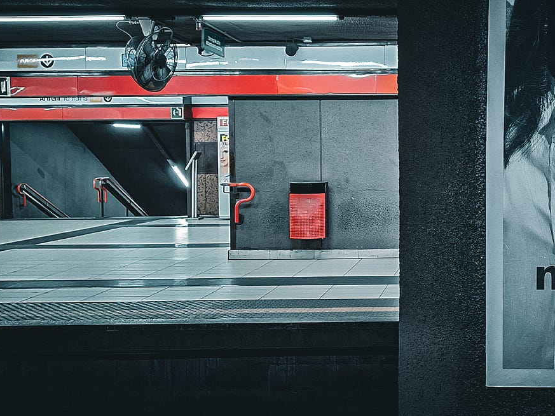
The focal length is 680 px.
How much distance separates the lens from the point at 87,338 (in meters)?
3.42

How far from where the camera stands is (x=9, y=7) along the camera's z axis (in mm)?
8352

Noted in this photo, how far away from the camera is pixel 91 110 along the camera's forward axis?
1265 centimetres

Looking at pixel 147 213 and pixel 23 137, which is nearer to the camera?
pixel 23 137

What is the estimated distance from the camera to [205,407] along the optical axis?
11.5ft

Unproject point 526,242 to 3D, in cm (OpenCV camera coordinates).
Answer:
(68, 9, 184)

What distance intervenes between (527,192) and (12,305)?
318 cm

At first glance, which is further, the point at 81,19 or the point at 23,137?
the point at 23,137

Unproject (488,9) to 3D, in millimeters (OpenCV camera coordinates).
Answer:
(572, -538, 1820)

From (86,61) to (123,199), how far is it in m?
4.52

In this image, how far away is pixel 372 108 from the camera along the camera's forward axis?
280 inches

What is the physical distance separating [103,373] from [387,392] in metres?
1.43

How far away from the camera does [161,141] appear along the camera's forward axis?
56.1 feet

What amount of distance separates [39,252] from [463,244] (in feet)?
20.7

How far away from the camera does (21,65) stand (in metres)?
12.2

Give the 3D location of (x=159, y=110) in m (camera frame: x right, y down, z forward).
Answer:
(-2.14, -1.78, 12.68)

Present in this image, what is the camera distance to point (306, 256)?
23.2 ft

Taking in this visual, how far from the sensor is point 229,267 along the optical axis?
242 inches

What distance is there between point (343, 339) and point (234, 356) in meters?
0.55

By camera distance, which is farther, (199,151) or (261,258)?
(199,151)

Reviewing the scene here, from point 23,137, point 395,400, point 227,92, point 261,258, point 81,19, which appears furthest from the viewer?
point 23,137

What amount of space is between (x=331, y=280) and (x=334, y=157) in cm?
222

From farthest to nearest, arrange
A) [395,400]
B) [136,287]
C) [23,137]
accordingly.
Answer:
[23,137]
[136,287]
[395,400]
